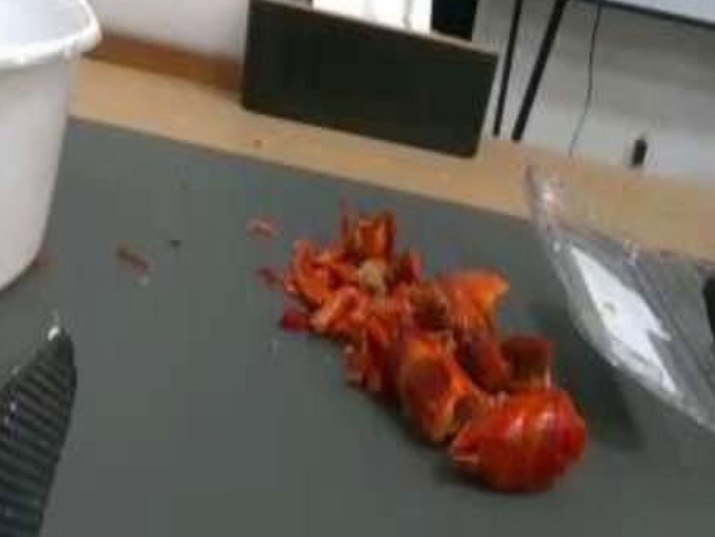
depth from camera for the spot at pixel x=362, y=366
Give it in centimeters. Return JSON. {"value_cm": 34.5}
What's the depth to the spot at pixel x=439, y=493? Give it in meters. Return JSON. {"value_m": 0.291}
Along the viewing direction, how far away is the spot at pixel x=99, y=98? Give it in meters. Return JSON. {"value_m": 0.611}
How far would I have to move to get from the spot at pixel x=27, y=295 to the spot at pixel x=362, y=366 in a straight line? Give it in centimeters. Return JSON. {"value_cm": 15.4}
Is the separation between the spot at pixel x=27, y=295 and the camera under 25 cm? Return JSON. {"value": false}
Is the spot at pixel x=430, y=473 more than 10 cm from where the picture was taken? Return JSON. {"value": true}
